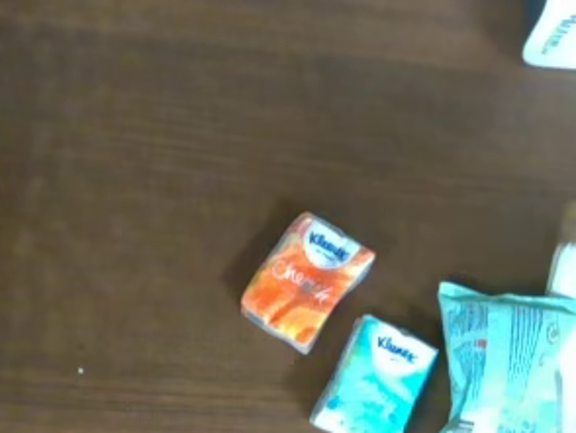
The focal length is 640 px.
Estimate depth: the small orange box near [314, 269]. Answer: I'd estimate 39.6 centimetres.
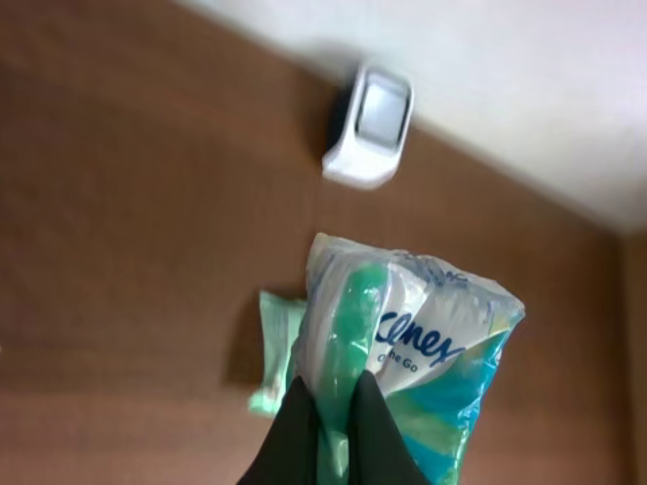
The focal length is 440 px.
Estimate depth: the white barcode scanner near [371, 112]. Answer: I'd estimate 52.6 centimetres.
